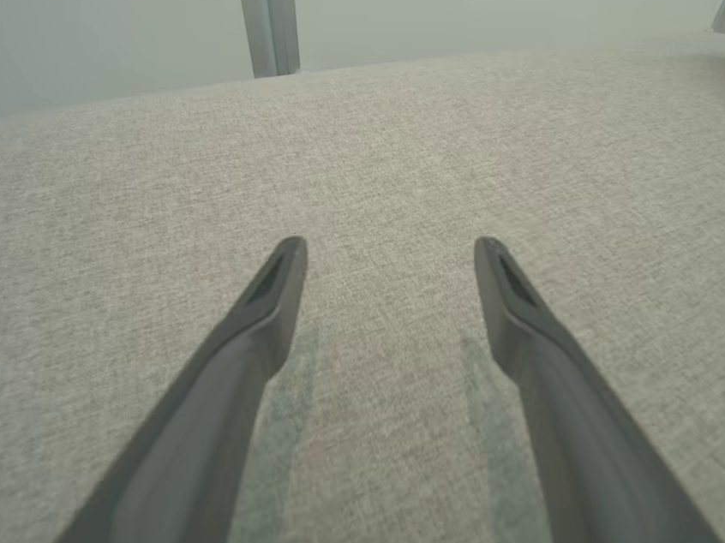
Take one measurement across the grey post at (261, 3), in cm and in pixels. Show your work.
Real size ≈ 6.8 cm
Opposite edges: (243, 5), (294, 1)
Size in the image = √((294 - 243)² + (5 - 1)²) = 51 px
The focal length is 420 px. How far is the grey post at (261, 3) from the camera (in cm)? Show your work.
Distance from the camera = focal length × real size / size in the image = 420 × 6.8 / 51 = 56.0 cm
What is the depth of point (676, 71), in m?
0.322
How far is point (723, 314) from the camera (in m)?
0.136
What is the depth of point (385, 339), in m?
0.123
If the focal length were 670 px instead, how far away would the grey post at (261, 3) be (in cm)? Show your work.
Distance from the camera = focal length × real size / size in the image = 670 × 6.8 / 51 = 89.3 cm
